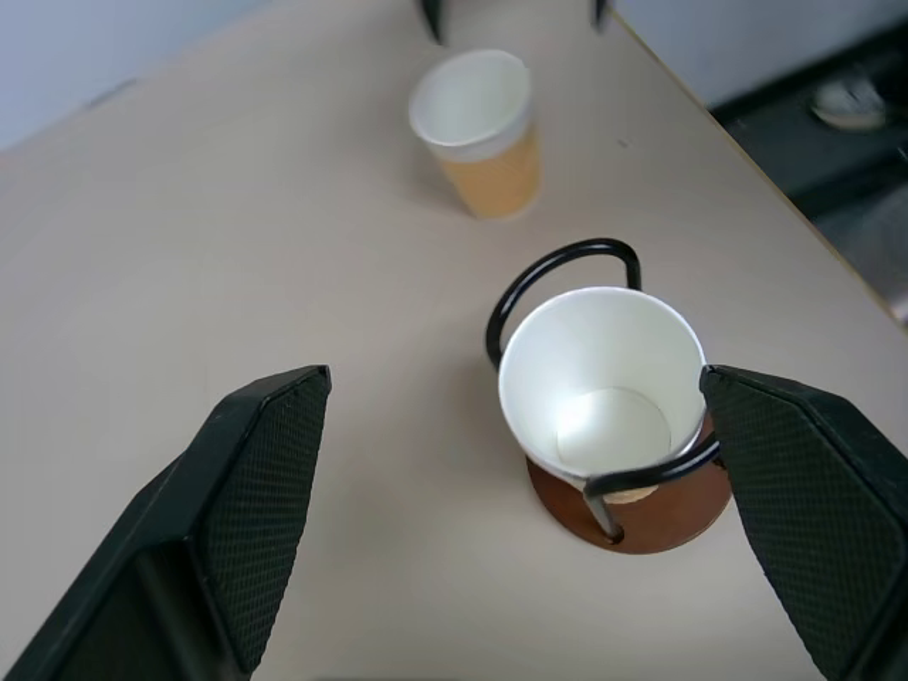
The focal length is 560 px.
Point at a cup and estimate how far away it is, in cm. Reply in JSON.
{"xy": [493, 149], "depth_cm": 31.4}
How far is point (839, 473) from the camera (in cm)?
6.7
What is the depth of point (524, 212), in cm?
37.4
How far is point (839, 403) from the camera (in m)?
0.08
